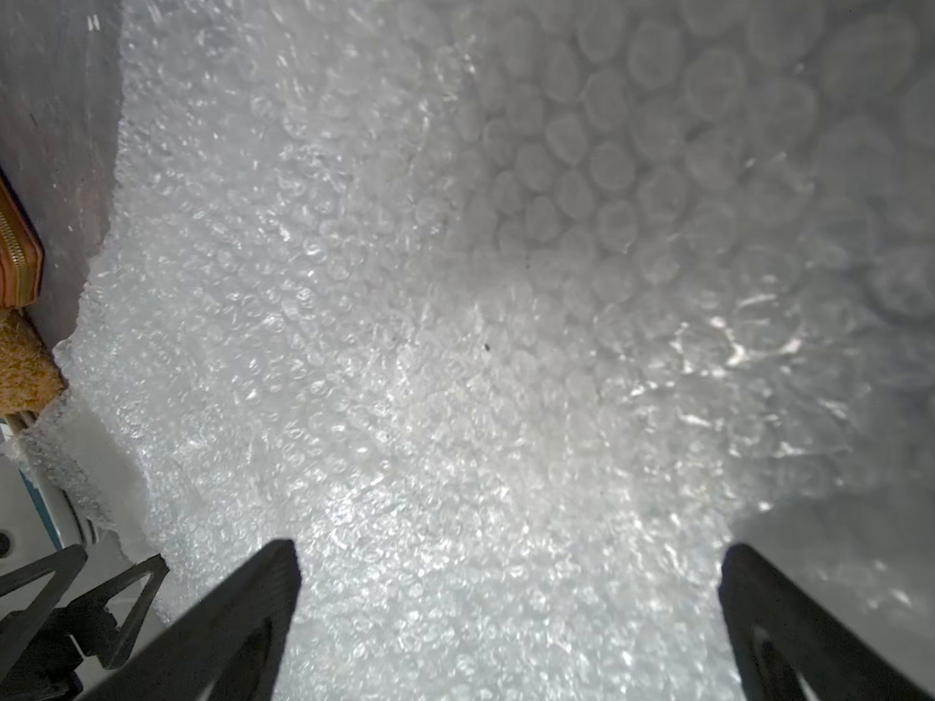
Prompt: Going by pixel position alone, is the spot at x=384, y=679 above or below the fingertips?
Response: below

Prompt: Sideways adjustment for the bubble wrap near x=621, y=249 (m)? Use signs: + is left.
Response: -0.023

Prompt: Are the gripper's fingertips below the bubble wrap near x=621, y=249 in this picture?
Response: yes

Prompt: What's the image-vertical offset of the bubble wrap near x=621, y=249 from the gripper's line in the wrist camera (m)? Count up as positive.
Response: 0.056

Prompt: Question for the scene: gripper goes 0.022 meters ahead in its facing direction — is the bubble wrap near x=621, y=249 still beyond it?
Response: yes

